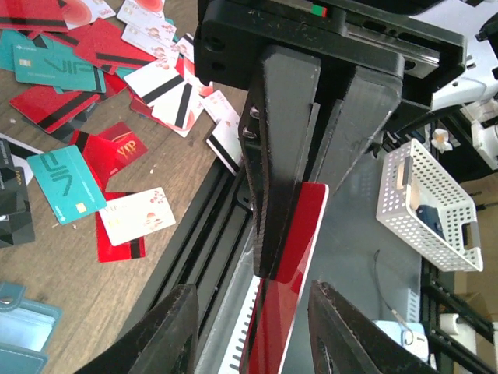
(1) Is this statement true or false: the glossy red card at [47, 108] is not to the right of the white card at [134, 216]?
Solution: true
(2) If the image were flipped vertically, which would be further left, the glossy red card at [47, 108] or the white card at [134, 216]?
Solution: the glossy red card
